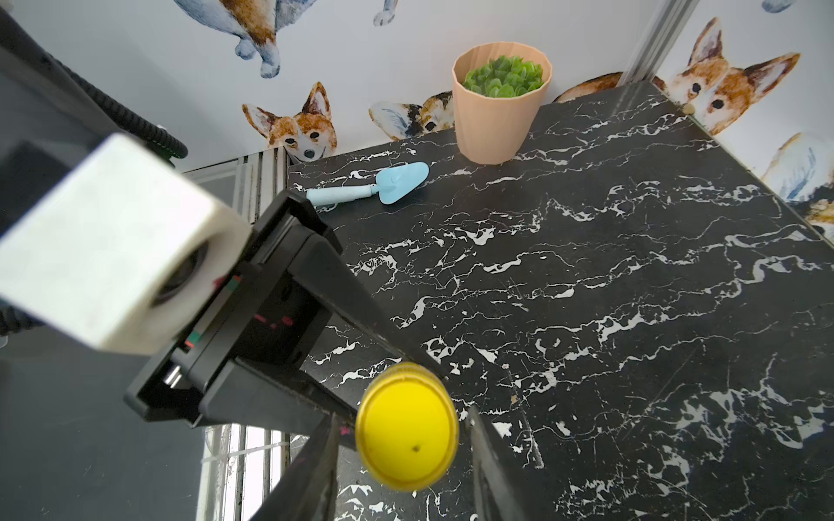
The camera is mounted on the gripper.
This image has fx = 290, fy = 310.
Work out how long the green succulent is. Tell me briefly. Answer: 10.4 cm, roughly.
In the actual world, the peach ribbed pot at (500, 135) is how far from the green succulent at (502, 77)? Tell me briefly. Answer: Straight line: 6.9 cm.
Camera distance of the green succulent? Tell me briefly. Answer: It's 39.5 cm away.
